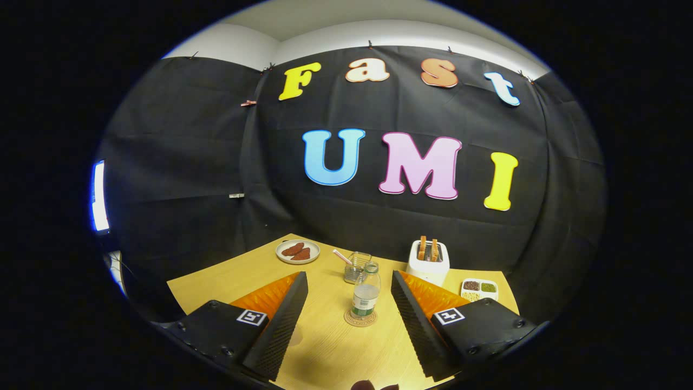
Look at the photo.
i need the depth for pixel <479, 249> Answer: 24.4 inches
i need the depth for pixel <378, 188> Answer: 30.2 inches
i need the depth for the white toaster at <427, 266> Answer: 15.9 inches
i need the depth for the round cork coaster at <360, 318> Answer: 14.4 inches
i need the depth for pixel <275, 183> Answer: 39.4 inches
